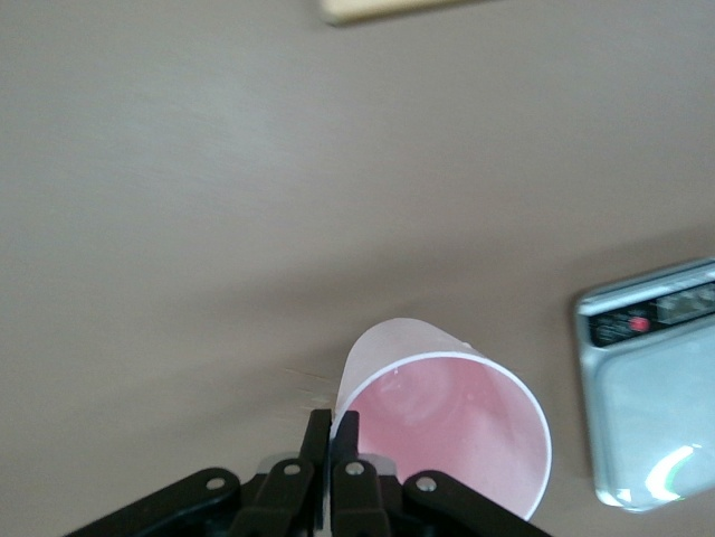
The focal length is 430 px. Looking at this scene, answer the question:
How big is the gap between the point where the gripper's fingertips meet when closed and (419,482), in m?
0.061

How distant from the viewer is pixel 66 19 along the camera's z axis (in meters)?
0.274

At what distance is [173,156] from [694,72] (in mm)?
411

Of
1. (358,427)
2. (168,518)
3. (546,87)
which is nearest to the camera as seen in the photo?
(168,518)

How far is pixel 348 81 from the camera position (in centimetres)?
30.7

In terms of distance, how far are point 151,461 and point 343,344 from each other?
0.172 m

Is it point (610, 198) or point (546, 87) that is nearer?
point (546, 87)

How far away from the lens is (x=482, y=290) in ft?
1.150

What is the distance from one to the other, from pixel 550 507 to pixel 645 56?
394 millimetres

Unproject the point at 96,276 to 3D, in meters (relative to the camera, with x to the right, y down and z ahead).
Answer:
(-0.185, 0.002, 0.301)

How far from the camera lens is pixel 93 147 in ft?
0.944

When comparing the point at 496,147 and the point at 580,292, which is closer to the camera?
the point at 496,147

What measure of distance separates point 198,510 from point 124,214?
0.830ft

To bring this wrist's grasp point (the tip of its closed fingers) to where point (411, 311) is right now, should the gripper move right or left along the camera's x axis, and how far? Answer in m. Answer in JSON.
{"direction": "right", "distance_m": 0.050}

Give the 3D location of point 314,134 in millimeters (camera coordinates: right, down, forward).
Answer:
(-33, -99, 310)

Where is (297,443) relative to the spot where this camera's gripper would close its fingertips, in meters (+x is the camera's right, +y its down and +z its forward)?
(-0.040, 0.074, 0.182)

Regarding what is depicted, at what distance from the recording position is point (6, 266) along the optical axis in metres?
0.291

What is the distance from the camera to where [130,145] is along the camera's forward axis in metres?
0.291

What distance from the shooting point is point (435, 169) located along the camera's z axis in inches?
12.93

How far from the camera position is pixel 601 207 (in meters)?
0.356

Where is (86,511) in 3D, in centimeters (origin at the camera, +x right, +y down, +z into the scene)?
(-20.8, 18.1, 32.6)

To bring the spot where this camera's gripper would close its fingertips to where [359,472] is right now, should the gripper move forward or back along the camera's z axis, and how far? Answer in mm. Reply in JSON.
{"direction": "back", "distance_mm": 48}

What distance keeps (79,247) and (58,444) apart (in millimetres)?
147

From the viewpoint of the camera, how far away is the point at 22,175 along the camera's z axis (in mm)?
284

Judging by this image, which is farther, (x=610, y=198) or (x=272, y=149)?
(x=610, y=198)

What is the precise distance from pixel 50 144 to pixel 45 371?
158 mm

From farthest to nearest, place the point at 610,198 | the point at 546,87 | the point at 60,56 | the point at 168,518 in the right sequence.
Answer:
the point at 610,198
the point at 546,87
the point at 60,56
the point at 168,518
